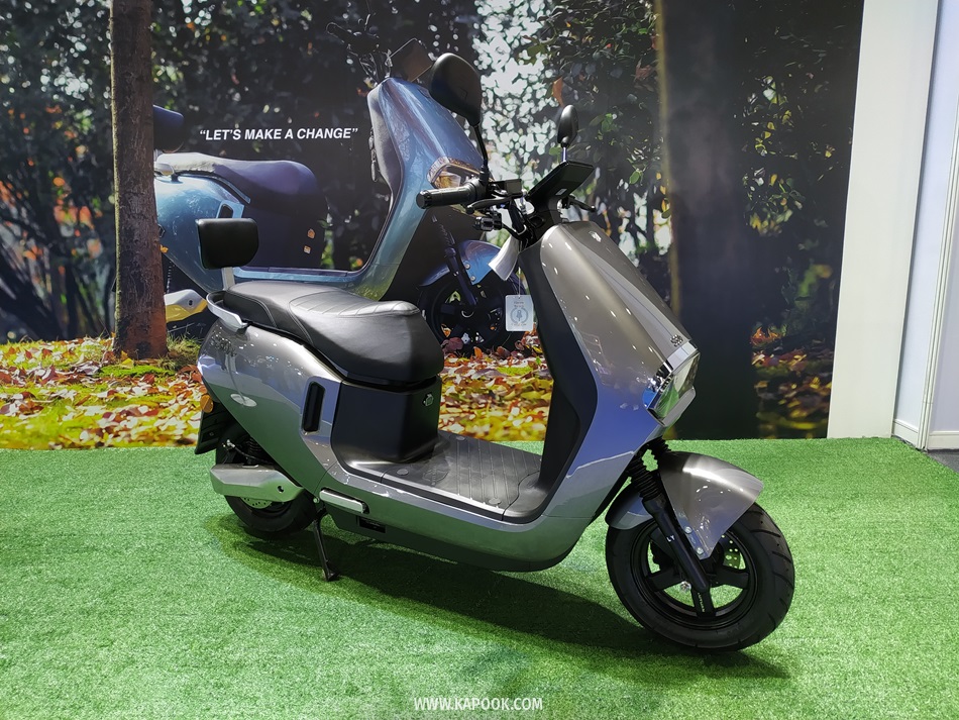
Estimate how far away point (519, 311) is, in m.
1.57
